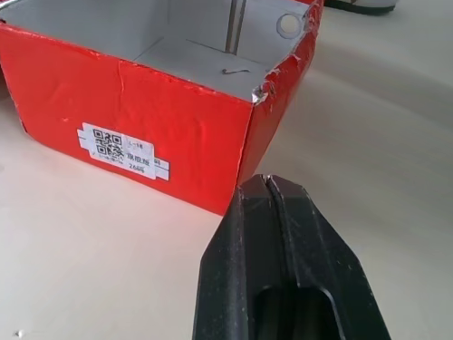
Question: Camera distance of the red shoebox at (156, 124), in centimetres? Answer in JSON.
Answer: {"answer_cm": 19.0}

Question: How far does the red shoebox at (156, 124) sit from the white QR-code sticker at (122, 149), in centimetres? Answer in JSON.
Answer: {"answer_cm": 3.4}

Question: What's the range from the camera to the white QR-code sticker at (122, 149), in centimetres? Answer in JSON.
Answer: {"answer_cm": 21.1}

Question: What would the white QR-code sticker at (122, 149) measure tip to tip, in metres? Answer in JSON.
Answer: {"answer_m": 0.061}

